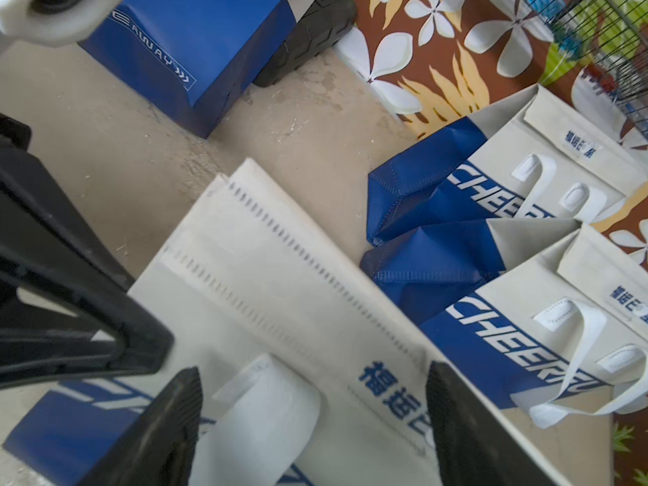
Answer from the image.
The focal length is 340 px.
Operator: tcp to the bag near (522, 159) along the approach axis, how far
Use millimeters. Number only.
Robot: 265
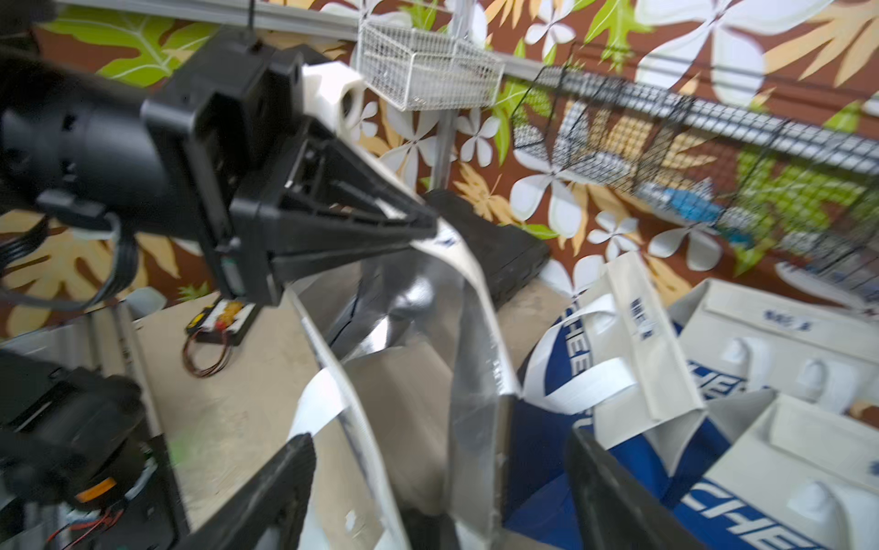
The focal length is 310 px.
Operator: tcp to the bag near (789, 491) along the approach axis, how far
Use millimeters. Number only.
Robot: 77
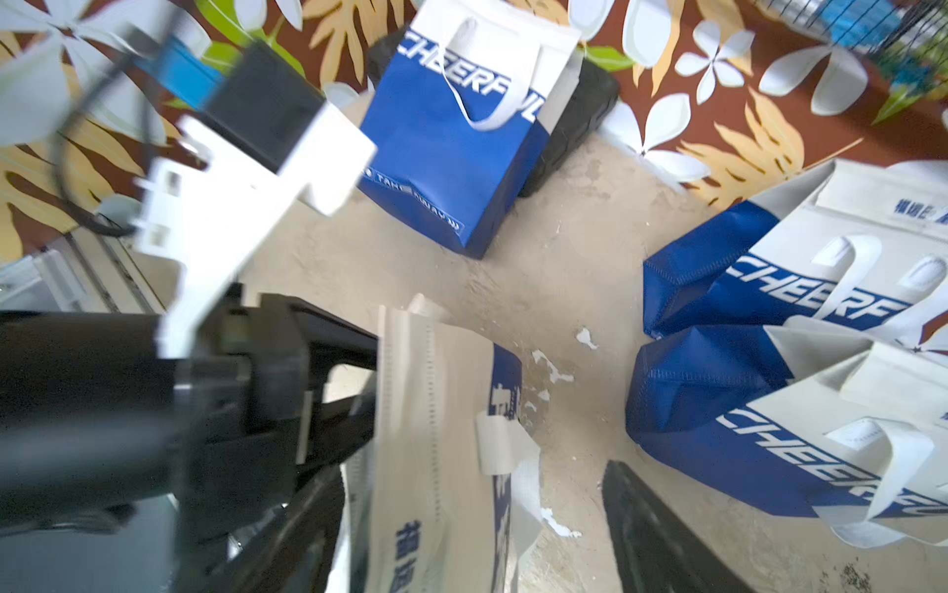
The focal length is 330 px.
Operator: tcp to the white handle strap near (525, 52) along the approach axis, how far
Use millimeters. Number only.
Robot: 390
